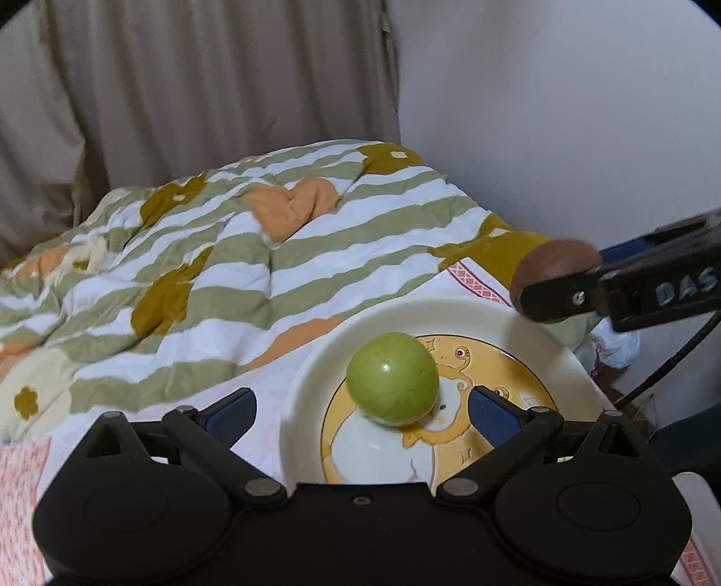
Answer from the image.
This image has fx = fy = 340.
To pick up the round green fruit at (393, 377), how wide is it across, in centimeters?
5.3 cm.
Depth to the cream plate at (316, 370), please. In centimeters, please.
20.8 cm.
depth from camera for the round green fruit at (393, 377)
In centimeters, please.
18.3 cm.
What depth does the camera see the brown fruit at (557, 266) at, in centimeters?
14.8 cm.
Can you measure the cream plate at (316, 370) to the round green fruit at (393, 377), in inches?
2.1 in.
